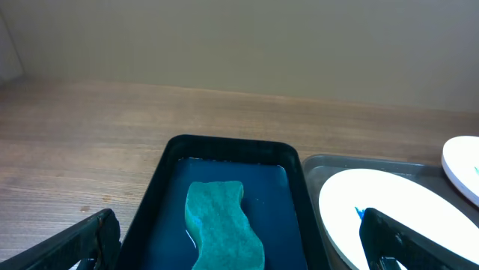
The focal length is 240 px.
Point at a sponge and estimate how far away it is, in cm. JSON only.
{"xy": [224, 224], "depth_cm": 24.9}
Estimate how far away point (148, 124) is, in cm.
45.1
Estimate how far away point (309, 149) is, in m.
0.429
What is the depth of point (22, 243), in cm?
24.5
